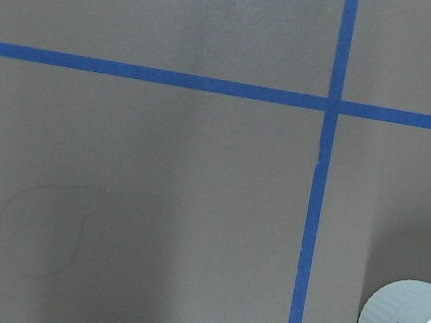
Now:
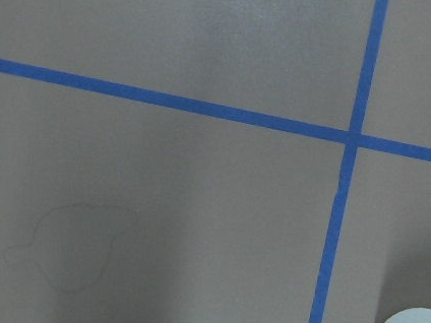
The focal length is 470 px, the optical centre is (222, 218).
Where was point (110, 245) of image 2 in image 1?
[81, 227]
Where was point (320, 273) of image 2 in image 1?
[303, 248]
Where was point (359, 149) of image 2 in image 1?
[340, 116]
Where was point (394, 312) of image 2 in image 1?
[381, 286]
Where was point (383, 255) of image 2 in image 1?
[368, 227]
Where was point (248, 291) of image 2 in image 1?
[228, 269]
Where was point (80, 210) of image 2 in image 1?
[48, 191]
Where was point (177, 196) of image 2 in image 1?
[149, 173]
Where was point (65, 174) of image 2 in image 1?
[30, 153]
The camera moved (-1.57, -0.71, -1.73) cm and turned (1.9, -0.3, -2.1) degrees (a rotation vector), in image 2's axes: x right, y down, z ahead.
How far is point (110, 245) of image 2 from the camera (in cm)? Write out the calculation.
Match in image 1: (81, 227)
Lens distortion: small
Without the rotation = (81, 227) rotated by (-1.9, 0.3, 2.1) degrees = (83, 237)
Disparity in x = 83 - 110 = -27 px
Pixels from centre = 83 - 222 = -139 px
Depth = (focal length · move right - pixels from centre · move ahead) / disparity = (470 · (-1.57) - (-139) · (-1.73)) / (-27) = (-737.9 - 240.47) / (-27) = -978.37 / (-27) = 36.2 cm
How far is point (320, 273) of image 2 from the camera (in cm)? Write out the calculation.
Match in image 1: (303, 248)
Lens distortion: small
Without the rotation = (303, 248) rotated by (-1.9, 0.3, 2.1) degrees = (304, 267)
Disparity in x = 304 - 320 = -16 px
Pixels from centre = 304 - 222 = 82 px
Depth = (focal length · move right - pixels from centre · move ahead) / disparity = (470 · (-1.57) - 82 · (-1.73)) / (-16) = (-737.9 - (-141.86)) / (-16) = -596.04 / (-16) = 37.3 cm
